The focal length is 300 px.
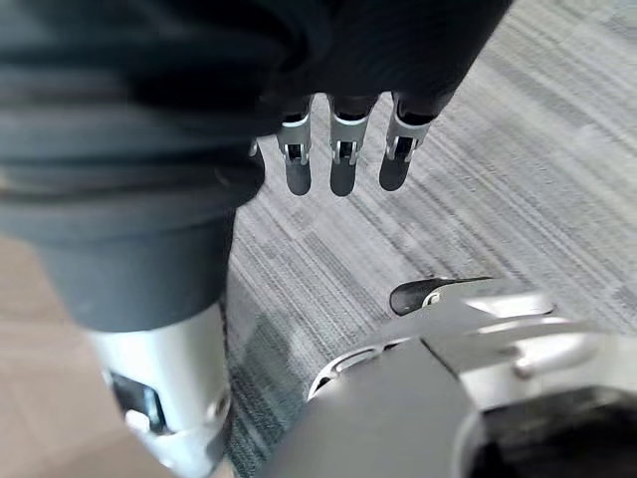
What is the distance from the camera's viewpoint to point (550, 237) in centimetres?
50.1

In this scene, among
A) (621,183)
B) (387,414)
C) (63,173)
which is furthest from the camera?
(621,183)

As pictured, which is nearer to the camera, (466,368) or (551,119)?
(466,368)

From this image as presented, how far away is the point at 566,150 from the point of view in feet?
1.680

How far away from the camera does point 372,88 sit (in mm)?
76

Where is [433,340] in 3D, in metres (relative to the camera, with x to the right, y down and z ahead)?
(0.071, 0.052, 0.173)

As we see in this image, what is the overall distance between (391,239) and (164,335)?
535mm

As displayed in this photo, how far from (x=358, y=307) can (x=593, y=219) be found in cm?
41.3

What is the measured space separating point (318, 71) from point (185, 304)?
6.4 centimetres

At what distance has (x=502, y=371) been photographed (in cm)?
13.8

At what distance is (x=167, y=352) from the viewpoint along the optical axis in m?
0.078

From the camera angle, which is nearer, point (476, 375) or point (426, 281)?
point (476, 375)

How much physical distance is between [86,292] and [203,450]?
59 mm

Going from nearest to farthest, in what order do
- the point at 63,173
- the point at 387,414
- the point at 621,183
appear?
1. the point at 63,173
2. the point at 387,414
3. the point at 621,183

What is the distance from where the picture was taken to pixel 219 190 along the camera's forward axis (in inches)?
2.57

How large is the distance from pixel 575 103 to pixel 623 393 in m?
0.607

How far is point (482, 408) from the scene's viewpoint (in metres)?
0.129

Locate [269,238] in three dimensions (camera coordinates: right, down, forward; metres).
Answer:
(-0.087, -0.026, 0.634)

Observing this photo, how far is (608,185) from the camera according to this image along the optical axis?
1.599ft

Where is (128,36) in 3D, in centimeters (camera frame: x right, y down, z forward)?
(-2.7, -3.2, 4.5)

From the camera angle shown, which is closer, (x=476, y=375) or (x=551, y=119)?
(x=476, y=375)

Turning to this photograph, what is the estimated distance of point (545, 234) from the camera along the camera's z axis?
0.504 m
